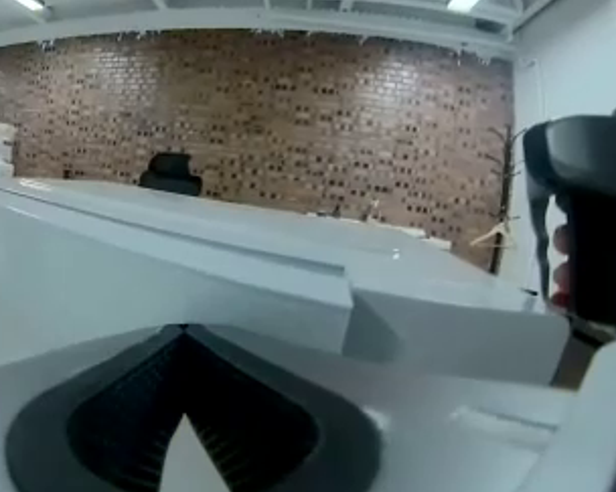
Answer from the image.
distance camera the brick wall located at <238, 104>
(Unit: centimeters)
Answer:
Roughly 246.6cm from the viewpoint.
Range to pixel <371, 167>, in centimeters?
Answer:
Somewhere near 266.3cm.
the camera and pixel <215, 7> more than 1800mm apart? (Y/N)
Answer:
Y
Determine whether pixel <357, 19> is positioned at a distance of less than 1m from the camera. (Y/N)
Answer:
N
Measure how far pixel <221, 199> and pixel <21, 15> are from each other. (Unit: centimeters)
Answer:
Looks like 355.1cm.
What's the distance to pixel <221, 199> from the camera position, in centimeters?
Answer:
Roughly 260.9cm.
